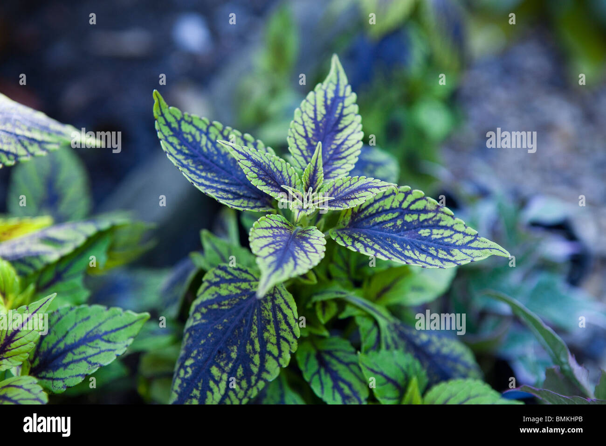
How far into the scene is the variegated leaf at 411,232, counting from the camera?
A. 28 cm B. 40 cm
A. 28 cm

